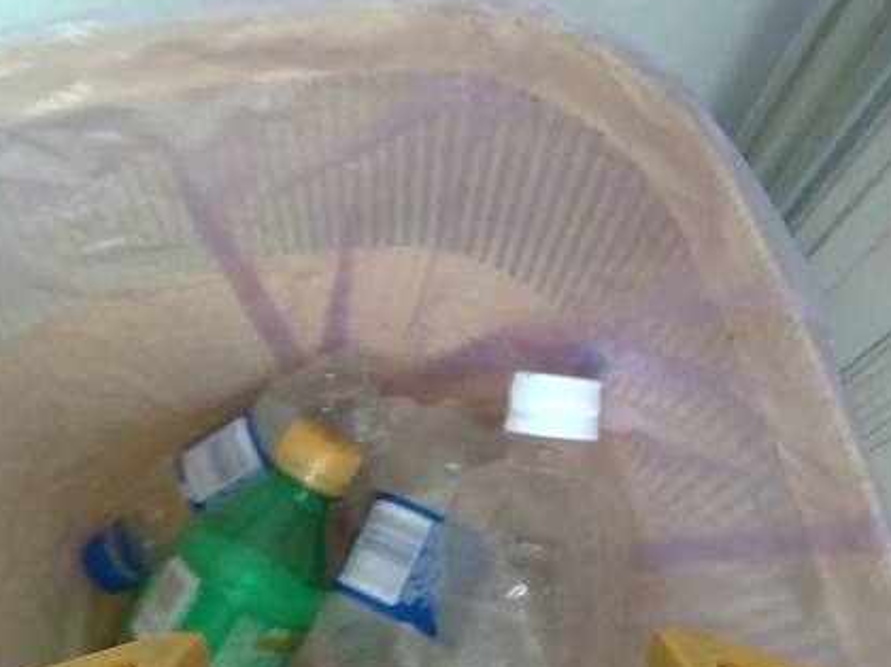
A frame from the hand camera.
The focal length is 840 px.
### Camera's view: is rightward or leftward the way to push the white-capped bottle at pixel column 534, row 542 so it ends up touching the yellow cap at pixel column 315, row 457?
leftward

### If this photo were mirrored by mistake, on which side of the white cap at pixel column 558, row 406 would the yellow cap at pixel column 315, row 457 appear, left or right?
right

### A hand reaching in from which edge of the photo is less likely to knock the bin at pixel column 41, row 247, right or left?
right

